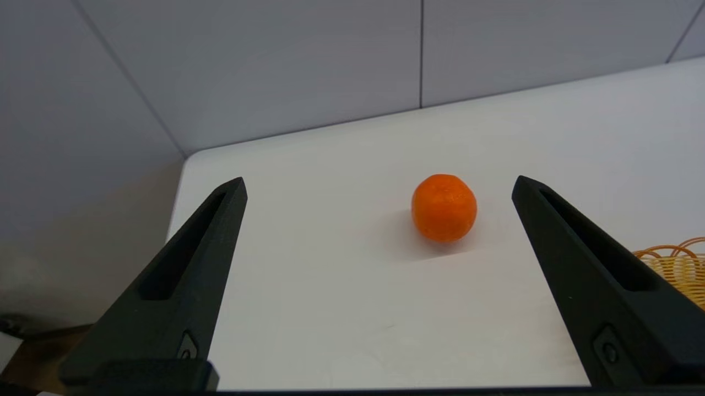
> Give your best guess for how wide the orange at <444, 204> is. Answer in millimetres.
69 mm
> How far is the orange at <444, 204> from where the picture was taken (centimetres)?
37.5 cm
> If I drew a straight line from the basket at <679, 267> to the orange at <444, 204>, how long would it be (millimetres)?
235 mm
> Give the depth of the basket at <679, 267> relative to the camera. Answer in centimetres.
34.5 cm
